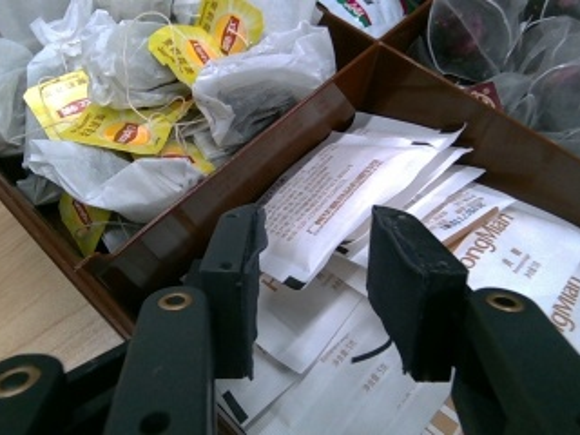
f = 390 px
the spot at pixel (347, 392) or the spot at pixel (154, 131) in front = spot at pixel (347, 392)
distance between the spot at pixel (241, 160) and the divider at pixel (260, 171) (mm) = 14
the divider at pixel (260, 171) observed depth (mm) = 130
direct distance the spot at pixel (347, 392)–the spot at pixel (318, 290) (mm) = 30
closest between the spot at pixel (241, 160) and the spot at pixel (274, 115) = spot at pixel (241, 160)
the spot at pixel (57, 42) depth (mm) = 157
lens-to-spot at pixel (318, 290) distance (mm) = 124
